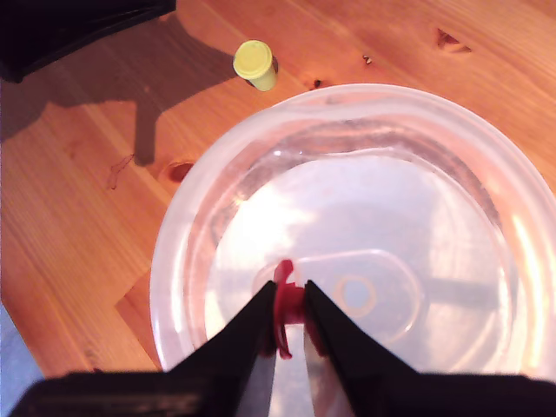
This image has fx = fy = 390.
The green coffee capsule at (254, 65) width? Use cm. 3.6
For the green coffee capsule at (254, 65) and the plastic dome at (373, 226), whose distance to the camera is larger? green coffee capsule
